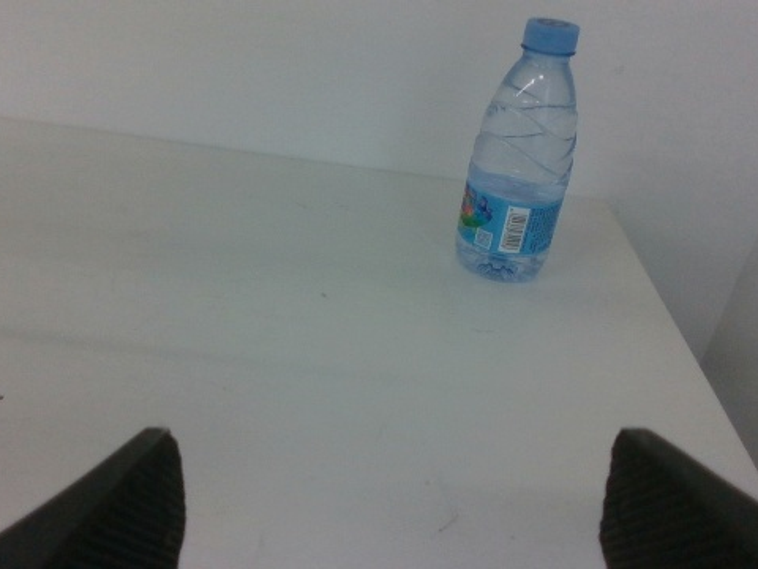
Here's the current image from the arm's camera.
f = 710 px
how far left right up down to get on the blue cap
Answer in centimeters. Format: JSON Positive means left and down. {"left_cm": -10.2, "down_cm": -6.2}
Tell me the sideways distance I'd have to cover to line up with the bottle. Answer in centimeters. Format: JSON Count left as positive. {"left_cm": -9.2}
What's the forward offset of the blue cap from the fingertips along the tool axis? Answer in centimeters. Format: JSON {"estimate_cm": 34.6}
How far ahead along the tool axis is the bottle from the TCP? Answer in centimeters. Format: JSON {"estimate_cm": 34.7}
